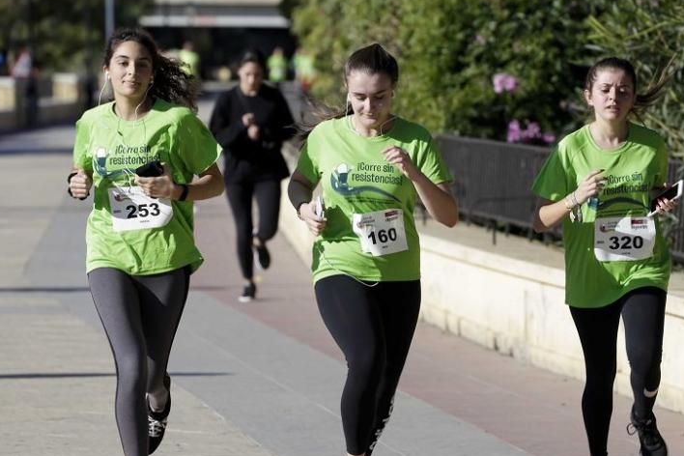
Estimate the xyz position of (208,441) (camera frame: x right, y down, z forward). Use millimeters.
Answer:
(-590, 944, 7950)

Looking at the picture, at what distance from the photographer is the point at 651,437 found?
22.4 ft

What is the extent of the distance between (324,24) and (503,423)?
58.3ft

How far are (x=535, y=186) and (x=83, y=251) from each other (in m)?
9.96

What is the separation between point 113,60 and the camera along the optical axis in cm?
661

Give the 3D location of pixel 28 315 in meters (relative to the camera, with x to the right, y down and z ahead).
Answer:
(-2.10, 0.59, 12.12)

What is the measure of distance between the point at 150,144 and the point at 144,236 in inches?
13.3

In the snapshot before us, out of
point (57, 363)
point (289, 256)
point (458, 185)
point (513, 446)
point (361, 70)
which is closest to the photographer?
point (361, 70)

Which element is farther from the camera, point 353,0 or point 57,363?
point 353,0

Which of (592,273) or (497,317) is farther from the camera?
(497,317)

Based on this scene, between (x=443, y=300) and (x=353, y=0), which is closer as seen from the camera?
(x=443, y=300)

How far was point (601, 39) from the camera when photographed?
38.7 ft

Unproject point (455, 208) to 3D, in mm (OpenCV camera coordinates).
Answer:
(407, -71, 6464)

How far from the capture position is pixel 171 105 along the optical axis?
6.71 metres

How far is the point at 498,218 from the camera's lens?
12320mm

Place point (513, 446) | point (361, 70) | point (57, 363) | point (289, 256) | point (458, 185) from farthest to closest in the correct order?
point (289, 256), point (458, 185), point (57, 363), point (513, 446), point (361, 70)

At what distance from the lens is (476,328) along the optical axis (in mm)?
11191

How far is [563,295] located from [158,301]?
399cm

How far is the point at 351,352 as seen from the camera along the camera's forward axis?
6.46 meters

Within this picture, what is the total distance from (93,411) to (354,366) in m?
2.58

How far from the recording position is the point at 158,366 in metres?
6.69

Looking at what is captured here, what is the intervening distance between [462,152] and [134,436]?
7.34 metres

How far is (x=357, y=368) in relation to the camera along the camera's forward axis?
6448 millimetres
